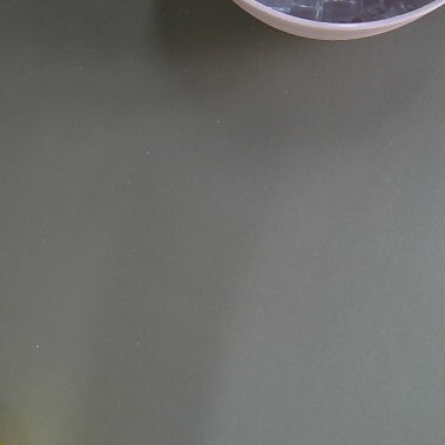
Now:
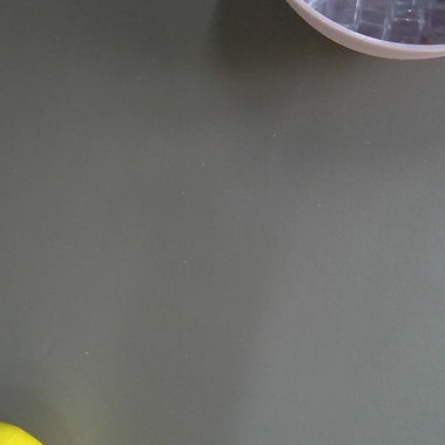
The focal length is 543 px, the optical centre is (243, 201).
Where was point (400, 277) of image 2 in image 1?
[346, 257]
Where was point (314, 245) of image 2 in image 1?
[260, 229]
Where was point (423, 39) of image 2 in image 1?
[355, 19]
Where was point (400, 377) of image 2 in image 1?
[350, 355]
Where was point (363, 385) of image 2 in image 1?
[313, 365]
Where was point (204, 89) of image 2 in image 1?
[146, 78]
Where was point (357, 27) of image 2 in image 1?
[289, 10]
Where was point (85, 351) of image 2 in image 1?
[35, 344]
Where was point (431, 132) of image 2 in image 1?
[371, 112]
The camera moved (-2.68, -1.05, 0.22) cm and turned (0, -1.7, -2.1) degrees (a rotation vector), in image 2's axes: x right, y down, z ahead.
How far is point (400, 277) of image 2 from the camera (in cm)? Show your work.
In image 1: (346, 257)
Lens distortion: small
Corrected for the turn = (346, 257) rotated by (0, 1.7, 2.1) degrees = (361, 261)
Shift in x = 361 − 400 = -39 px
Pixels from centre = 361 − 243 = 118 px
Depth = (focal length × move right − pixels from centre × move ahead) / shift = (543 × (-2.68) − 118 × 0.22) / (-39) = (-1455.24 − 25.96) / (-39) = -1481.2 / (-39) = 38.0 cm
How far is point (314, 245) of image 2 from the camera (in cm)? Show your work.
In image 1: (260, 229)
Lens distortion: small
Corrected for the turn = (260, 229) rotated by (0, 1.7, 2.1) degrees = (275, 230)
Shift in x = 275 − 314 = -39 px
Pixels from centre = 275 − 243 = 32 px
Depth = (focal length × move right − pixels from centre × move ahead) / shift = (543 × (-2.68) − 32 × 0.22) / (-39) = (-1455.24 − 7.04) / (-39) = -1462.28 / (-39) = 37.5 cm
